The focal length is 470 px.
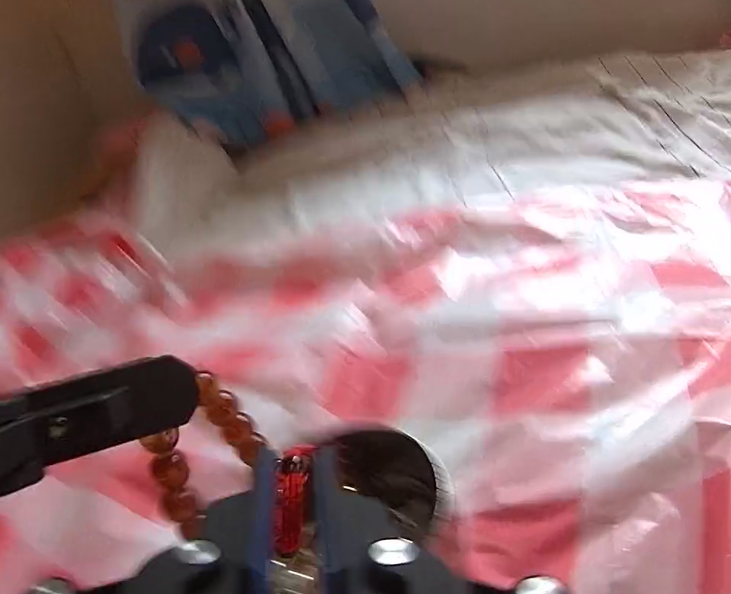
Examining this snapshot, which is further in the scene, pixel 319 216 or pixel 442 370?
pixel 319 216

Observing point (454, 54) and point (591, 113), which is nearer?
point (591, 113)

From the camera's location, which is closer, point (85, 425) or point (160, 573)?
point (160, 573)

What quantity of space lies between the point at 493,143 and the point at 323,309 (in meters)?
0.39

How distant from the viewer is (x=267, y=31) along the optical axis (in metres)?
0.79

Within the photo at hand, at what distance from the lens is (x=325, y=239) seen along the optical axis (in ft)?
1.54

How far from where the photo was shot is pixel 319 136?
82.0cm

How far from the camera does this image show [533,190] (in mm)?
502

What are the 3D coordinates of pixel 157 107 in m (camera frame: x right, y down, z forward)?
(-0.397, -0.389, 0.817)

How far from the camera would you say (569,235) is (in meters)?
0.37

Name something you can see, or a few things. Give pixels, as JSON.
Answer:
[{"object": "red cord bracelet", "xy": [290, 500]}]

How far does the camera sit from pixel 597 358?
242 millimetres

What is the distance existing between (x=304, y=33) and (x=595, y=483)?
888 millimetres

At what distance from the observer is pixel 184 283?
0.52 meters

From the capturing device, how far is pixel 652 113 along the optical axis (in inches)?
21.41

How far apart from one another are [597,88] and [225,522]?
2.603 feet

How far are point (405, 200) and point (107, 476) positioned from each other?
453 mm

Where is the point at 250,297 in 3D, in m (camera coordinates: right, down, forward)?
(-0.114, 0.000, 0.459)
